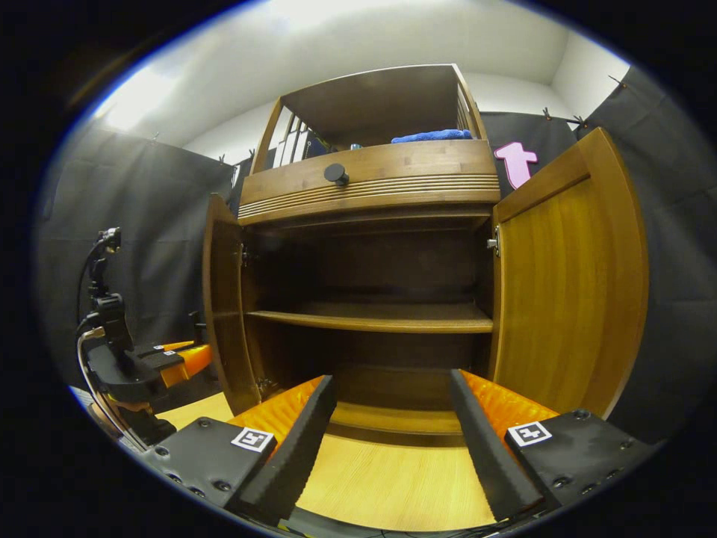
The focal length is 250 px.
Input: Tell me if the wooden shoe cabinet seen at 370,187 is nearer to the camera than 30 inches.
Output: Yes.
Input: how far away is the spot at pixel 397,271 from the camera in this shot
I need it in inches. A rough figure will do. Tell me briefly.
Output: 29 inches from the camera.
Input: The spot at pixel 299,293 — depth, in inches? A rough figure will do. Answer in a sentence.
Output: I'd say 29 inches.
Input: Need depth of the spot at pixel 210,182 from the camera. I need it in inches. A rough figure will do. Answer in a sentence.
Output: I'd estimate 51 inches.
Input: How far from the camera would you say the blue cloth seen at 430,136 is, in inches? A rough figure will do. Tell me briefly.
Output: 16 inches from the camera.
